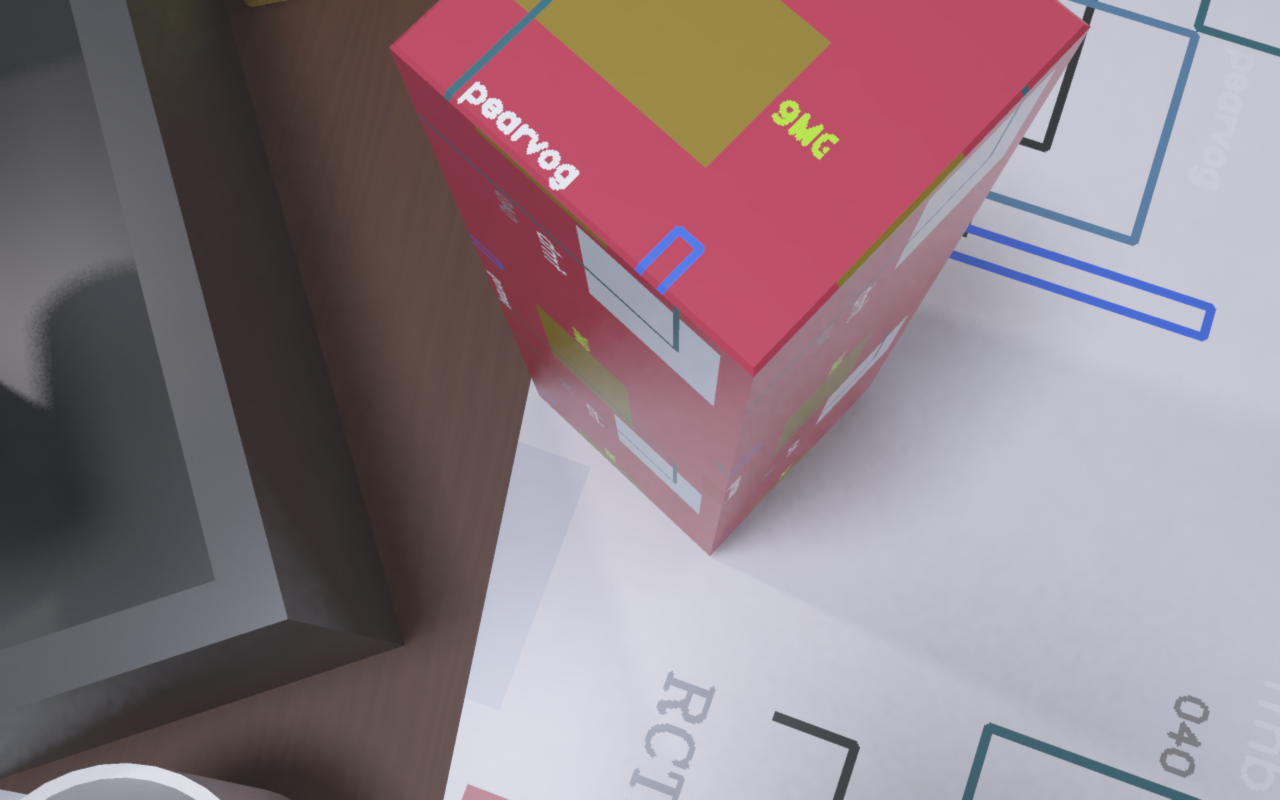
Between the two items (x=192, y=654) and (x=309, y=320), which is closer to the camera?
(x=192, y=654)

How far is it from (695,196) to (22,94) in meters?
0.32

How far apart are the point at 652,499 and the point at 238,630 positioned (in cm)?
14.6

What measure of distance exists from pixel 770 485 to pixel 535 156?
0.660ft

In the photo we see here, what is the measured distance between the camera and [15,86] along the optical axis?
0.42 m

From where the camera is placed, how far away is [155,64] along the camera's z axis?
1.011ft

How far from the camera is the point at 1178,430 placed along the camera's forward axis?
39.3 centimetres

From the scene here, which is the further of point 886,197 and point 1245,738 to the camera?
point 1245,738

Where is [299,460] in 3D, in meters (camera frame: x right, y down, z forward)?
(-0.083, 0.015, 0.325)

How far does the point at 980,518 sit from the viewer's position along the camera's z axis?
15.31 inches

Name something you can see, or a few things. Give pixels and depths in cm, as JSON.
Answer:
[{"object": "box", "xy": [721, 204], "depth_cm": 18.1}]

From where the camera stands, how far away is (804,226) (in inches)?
7.09

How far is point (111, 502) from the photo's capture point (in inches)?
15.47

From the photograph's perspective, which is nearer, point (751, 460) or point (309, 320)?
point (751, 460)

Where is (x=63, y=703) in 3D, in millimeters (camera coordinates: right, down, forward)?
(-121, 64, 280)

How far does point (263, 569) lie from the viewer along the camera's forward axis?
27.0 centimetres

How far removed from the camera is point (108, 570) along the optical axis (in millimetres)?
388

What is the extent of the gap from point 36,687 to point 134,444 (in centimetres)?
14.1
